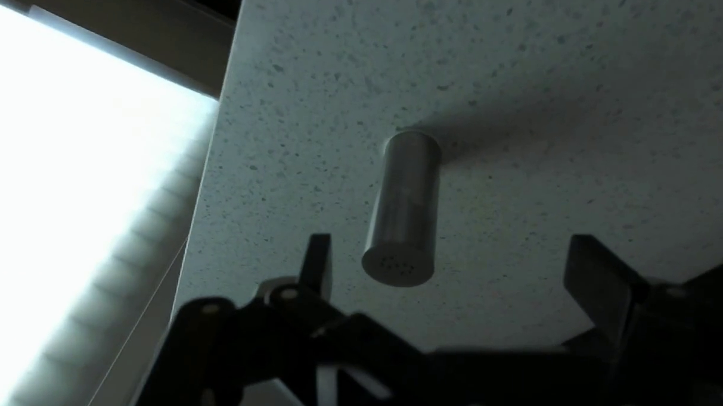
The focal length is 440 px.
**Does the silver container at (404, 205) lie beyond 10 centimetres of the camera? Yes or no?**
yes

**Farther one, the spot at pixel (515, 260) or the spot at pixel (699, 214)? Tell me briefly.**
The spot at pixel (515, 260) sits farther back.

**Which one is more in the foreground, the spot at pixel (418, 258) or the spot at pixel (281, 218)? Tell me briefly.**
The spot at pixel (418, 258) is closest.

**Say how far the spot at pixel (699, 214) is from the silver container at (404, 205). Tell me briefly.**
approx 17.5 centimetres

**camera to the spot at pixel (460, 303) distance pls
Tell me briefly.**
I'd estimate 34.3 centimetres.

